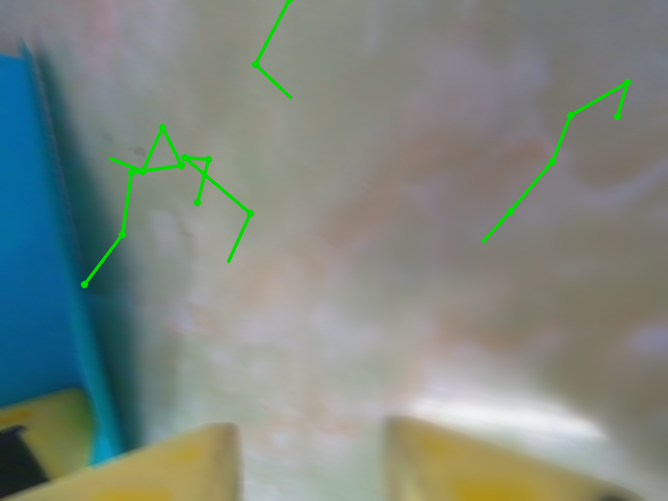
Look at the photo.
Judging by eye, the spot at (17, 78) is 6.8 inches from the camera.
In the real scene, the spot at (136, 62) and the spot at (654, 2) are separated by 4.8 inches, point to point.
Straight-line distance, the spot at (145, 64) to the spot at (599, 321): 4.9 inches.
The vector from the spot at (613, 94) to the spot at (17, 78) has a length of 6.9 inches.
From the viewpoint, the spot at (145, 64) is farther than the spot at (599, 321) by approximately 2.0 inches.
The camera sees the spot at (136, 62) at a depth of 5.8 inches.
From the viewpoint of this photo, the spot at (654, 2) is 3.0 inches away.
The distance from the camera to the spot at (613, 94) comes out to 3.3 inches.
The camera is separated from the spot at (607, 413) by 3.8 inches.
